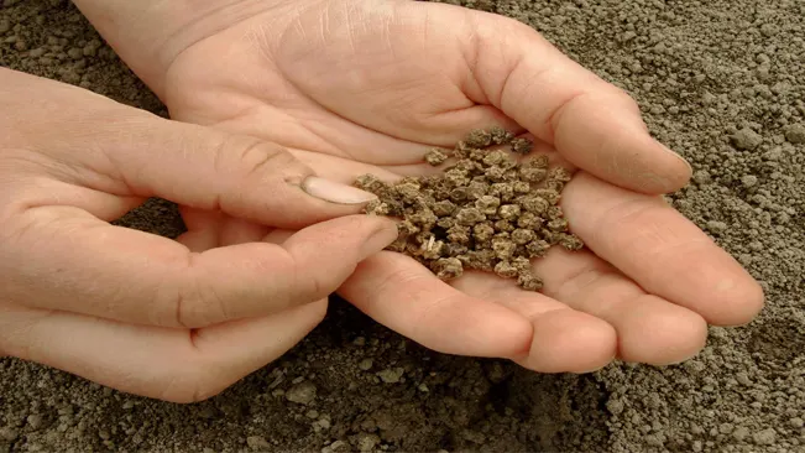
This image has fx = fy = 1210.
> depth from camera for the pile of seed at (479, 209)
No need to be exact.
The depth is 31 centimeters.
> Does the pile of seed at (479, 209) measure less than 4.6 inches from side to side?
yes
